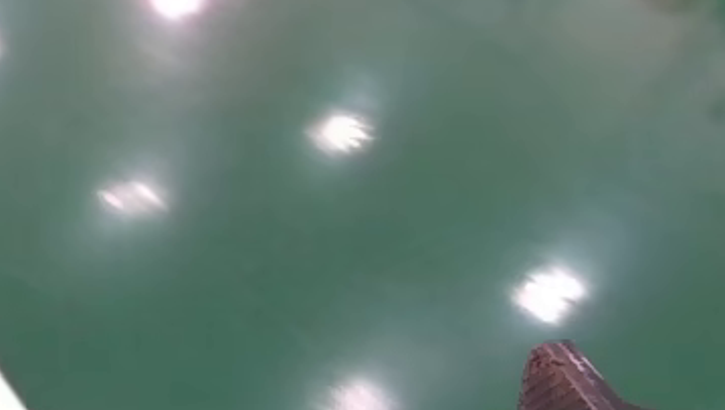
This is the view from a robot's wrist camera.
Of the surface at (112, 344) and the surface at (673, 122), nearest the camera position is the surface at (112, 344).
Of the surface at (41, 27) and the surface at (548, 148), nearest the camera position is the surface at (41, 27).
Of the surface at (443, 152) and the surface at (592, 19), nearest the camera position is the surface at (443, 152).
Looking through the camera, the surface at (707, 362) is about 2.28 meters away.
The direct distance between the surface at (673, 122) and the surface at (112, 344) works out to 2.26 meters.
